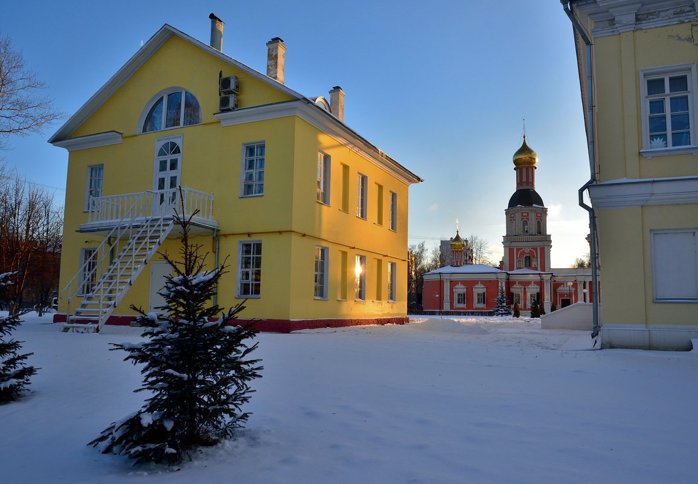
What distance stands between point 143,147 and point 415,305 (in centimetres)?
4639

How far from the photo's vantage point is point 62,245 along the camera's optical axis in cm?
1744

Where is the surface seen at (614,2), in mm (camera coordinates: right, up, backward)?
(4931, 4455, -9961)

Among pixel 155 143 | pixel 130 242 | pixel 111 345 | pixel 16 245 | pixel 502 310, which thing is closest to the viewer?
pixel 111 345

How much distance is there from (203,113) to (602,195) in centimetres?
1093

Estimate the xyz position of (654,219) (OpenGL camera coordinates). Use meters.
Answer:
(5.54, 0.41, -9.73)

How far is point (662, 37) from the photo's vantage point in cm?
1002

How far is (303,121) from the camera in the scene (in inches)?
569

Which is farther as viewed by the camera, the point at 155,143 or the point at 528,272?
the point at 528,272

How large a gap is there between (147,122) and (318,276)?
23.7 ft

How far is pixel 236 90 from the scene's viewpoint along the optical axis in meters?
14.9

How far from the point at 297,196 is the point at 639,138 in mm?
7966

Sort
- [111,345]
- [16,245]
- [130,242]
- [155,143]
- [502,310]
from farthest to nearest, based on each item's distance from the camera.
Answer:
1. [502,310]
2. [16,245]
3. [155,143]
4. [130,242]
5. [111,345]

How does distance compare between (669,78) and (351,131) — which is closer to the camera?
(669,78)

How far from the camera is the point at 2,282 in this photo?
5.55 m

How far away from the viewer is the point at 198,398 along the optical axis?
361cm

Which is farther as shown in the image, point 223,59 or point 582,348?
point 223,59

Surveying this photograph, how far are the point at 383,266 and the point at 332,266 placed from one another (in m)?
4.48

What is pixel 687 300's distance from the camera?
9.38 meters

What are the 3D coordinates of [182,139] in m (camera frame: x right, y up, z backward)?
(-4.89, 3.02, -15.75)

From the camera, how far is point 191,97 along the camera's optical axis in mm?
15852

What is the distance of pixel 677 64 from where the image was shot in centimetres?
989

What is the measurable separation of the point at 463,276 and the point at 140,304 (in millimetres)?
39963
